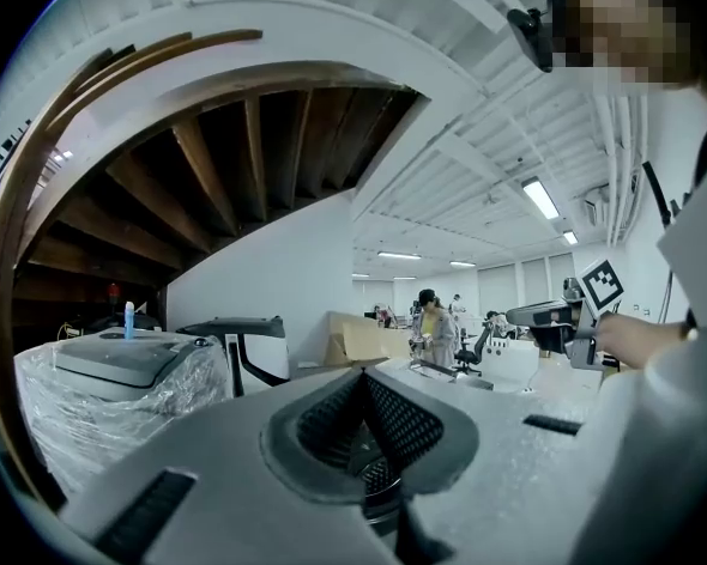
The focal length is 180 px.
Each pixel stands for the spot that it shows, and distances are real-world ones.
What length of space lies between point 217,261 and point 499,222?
4.111 metres

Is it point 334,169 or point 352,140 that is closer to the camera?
point 352,140

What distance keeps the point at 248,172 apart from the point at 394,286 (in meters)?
6.369

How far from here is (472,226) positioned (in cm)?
294.5

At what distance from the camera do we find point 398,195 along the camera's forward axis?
219.8cm

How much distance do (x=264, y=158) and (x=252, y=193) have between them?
0.787ft

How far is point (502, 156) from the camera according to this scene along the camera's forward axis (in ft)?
4.108

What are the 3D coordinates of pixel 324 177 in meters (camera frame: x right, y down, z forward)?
(-0.283, -0.997, 1.564)

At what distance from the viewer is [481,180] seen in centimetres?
167.4

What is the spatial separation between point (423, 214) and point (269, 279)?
2.441 m

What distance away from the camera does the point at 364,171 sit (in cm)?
164.5

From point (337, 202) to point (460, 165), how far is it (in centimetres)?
138.4

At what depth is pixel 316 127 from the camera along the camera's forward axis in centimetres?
85.7

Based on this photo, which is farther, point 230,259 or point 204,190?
point 230,259

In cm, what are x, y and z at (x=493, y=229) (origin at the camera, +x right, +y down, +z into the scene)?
(273.6, -104.8, 293.2)

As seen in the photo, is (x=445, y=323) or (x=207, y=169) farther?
(x=445, y=323)

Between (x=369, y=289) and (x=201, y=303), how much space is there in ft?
18.641

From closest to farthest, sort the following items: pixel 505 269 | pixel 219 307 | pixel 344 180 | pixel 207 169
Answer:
pixel 207 169 < pixel 219 307 < pixel 344 180 < pixel 505 269

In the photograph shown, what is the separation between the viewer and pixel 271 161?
37.36 inches

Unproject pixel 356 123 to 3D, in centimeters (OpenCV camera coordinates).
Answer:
(1.4, -105.6, 96.8)

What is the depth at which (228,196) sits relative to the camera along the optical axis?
104.0 centimetres

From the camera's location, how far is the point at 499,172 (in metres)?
1.371

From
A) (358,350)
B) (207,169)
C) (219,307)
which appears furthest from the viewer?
(219,307)
